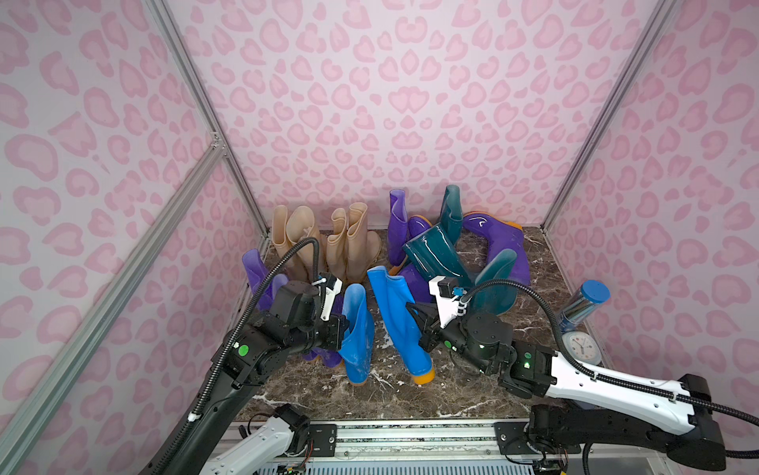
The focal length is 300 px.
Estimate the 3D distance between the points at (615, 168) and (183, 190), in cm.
124.2
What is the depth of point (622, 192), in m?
0.89
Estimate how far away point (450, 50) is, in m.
0.80
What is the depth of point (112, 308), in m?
0.57
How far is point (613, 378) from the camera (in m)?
0.45
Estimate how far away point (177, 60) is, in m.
0.77
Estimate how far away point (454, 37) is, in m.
0.78
